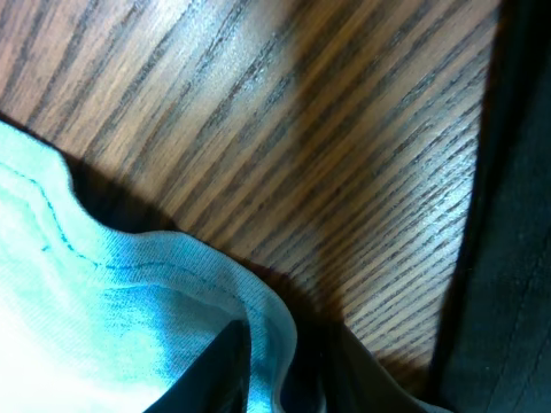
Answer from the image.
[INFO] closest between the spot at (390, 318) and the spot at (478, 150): the spot at (478, 150)
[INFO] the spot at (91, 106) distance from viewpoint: 73 mm
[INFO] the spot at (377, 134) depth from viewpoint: 70 mm
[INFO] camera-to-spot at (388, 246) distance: 82 mm
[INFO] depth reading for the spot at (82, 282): 88 mm
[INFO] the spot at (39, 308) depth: 94 mm
